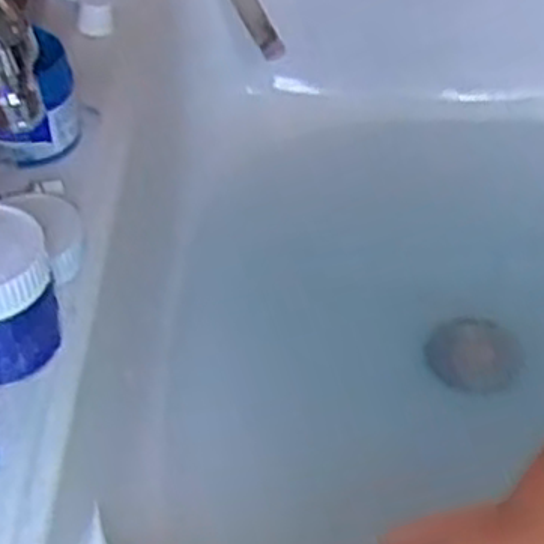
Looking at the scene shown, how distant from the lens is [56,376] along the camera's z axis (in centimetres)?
48.5

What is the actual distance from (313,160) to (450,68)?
0.135 meters

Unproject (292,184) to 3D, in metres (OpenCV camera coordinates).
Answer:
(0.017, -0.074, 0.907)

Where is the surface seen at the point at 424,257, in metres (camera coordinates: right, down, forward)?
(0.136, -0.013, 0.950)

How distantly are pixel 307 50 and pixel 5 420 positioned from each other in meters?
0.506

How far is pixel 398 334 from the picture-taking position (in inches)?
38.69

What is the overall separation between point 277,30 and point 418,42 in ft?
0.380

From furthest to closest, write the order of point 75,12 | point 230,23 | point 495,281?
point 495,281 > point 230,23 > point 75,12

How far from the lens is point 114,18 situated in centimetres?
68.2

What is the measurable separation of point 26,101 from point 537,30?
655mm

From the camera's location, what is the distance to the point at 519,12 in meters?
0.862

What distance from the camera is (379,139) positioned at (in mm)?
904

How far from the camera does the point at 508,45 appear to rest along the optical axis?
873mm

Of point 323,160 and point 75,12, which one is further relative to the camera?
point 323,160

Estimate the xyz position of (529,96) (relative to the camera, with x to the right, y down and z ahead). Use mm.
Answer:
(215, -146, 891)

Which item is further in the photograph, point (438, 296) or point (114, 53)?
point (438, 296)

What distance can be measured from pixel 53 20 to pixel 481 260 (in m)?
0.442

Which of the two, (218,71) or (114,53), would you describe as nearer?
(114,53)

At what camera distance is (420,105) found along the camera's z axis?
0.895 metres

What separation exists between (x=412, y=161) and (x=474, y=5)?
0.139 metres

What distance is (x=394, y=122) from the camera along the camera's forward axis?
0.900 metres

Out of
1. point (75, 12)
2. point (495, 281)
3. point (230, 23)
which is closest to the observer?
point (75, 12)

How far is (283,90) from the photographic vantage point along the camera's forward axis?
34.77 inches
